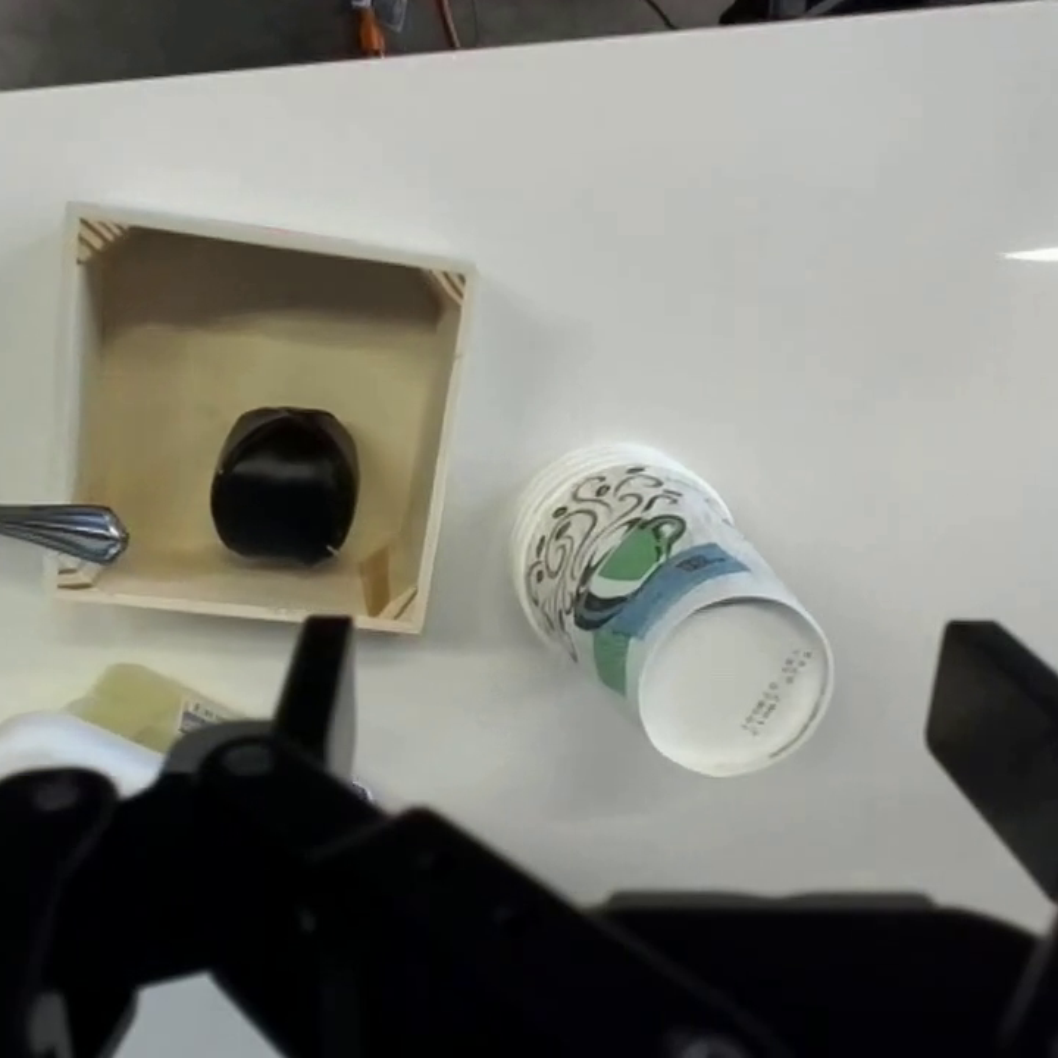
> What would you say the width of the cup is, in inches? A rough figure will do.
3 inches.
> Camera distance of the cup, in inches? A rough figure will do.
13 inches.
